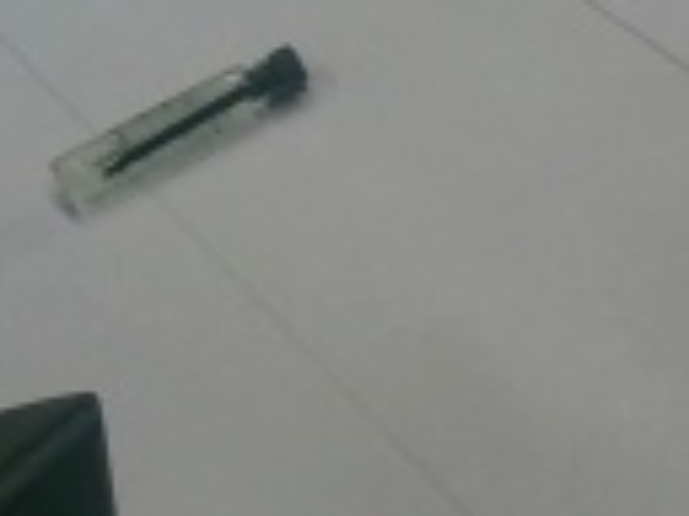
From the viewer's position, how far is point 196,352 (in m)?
0.215

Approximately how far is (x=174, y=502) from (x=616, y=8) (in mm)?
131

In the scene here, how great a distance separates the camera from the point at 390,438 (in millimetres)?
195

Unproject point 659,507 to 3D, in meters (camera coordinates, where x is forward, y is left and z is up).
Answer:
(0.176, -0.049, -0.039)

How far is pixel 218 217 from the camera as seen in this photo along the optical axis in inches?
9.16

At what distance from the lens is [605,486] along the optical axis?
18.0 cm

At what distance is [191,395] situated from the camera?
211 millimetres

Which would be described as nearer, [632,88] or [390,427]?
[390,427]

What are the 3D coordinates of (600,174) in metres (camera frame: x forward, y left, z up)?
(0.217, -0.048, 0.016)

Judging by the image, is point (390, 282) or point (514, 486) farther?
point (390, 282)

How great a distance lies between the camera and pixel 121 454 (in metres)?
0.207

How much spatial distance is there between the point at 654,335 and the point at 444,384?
37mm

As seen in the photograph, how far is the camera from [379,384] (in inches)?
7.95

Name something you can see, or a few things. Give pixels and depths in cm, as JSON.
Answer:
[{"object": "vial", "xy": [180, 126], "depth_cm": 24.3}]

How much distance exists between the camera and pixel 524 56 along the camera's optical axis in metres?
0.239

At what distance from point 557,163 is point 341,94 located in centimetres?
4.9

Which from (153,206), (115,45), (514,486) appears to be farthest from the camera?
(115,45)

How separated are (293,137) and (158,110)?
26mm
